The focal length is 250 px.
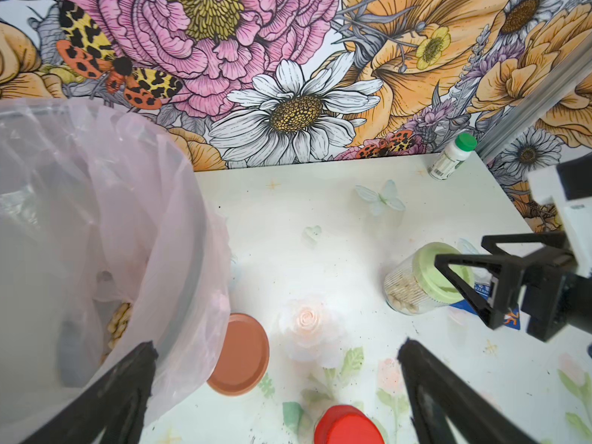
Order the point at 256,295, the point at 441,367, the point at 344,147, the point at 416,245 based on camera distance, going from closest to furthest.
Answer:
the point at 441,367 → the point at 256,295 → the point at 416,245 → the point at 344,147

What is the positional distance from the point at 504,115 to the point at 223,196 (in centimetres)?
71.1

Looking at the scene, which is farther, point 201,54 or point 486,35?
point 486,35

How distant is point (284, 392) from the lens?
381 millimetres

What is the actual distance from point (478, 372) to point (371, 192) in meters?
0.359

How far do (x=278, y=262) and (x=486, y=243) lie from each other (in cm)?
31.4

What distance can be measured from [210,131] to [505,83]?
63.0 cm

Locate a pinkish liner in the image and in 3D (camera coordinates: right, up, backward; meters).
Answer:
(47, 230), at (-0.254, -0.008, -0.242)

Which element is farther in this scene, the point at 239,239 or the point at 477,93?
the point at 477,93

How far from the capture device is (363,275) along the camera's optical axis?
19.46 inches

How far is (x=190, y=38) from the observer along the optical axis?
13.21 inches

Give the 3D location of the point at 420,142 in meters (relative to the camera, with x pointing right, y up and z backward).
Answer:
(0.315, 0.192, -0.659)

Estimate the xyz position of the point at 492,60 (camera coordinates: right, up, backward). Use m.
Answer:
(0.375, 0.292, -0.500)

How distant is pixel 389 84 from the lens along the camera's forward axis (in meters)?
0.487

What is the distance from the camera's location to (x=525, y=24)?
45.5cm

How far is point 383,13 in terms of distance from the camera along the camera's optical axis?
14.87 inches

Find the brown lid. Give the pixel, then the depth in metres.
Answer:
(238, 355), 0.294 metres

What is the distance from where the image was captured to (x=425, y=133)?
633mm

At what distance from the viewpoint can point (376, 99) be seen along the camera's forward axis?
0.508m
